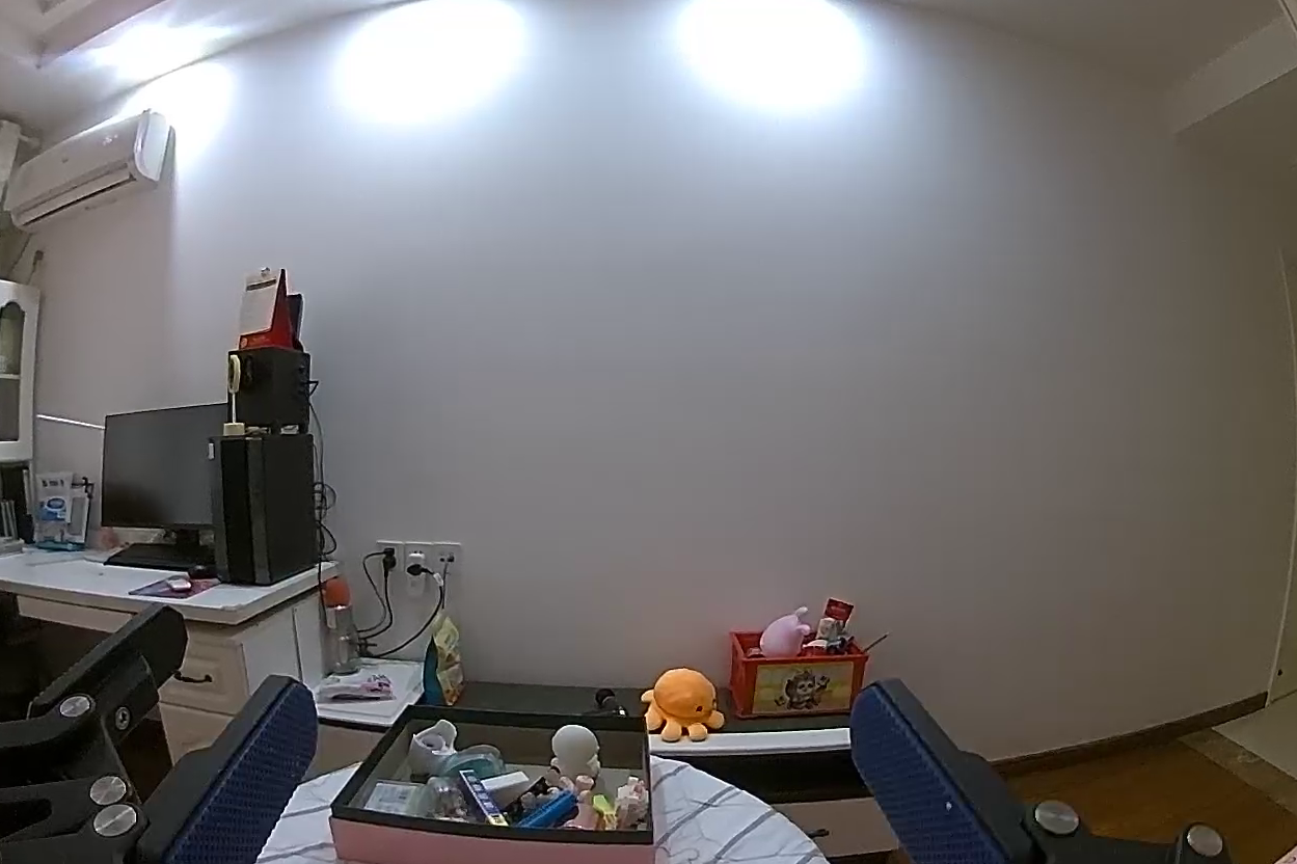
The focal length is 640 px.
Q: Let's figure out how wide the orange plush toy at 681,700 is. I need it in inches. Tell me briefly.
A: The real-world width of the orange plush toy at 681,700 is close to 6.5 in.
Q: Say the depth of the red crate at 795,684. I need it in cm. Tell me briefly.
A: Along the camera's viewing axis, the red crate at 795,684 is 143.5 cm out.
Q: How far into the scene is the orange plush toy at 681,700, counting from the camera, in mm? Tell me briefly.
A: The camera is separated from the orange plush toy at 681,700 by 1377 mm.
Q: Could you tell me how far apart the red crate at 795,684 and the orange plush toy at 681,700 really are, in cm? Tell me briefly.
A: The red crate at 795,684 and the orange plush toy at 681,700 are 29.6 cm apart.
